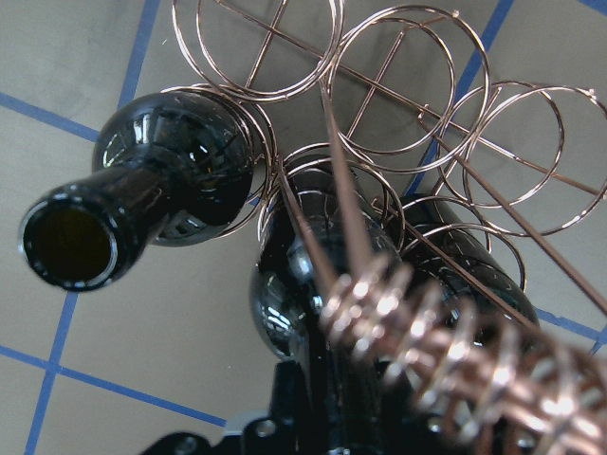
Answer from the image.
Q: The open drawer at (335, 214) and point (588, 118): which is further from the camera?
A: not in view
